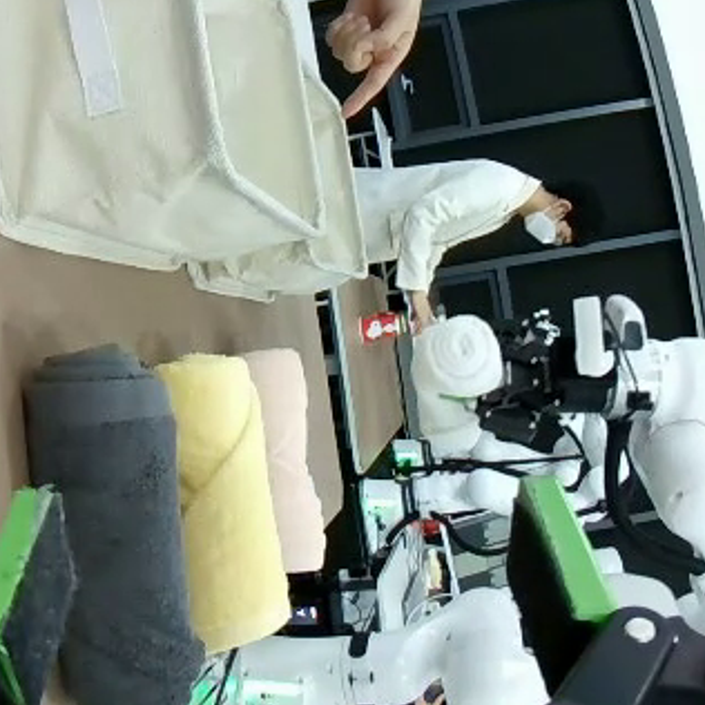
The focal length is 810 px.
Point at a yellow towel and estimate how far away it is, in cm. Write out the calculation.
Pixel: (226, 509)
Opposite edges: (204, 356), (245, 643)
Span in the image = √((245 - 204)² + (643 - 356)²) = 290 px
Physical span ≈ 21.5 cm
Distance from the camera = focal length · physical span / span in the image = 810 · 21.5 / 290 = 60.1 cm
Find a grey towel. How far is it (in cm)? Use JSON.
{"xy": [103, 445], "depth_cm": 39.4}
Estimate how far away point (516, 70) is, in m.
4.452
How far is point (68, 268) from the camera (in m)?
0.506
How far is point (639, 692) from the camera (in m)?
0.088
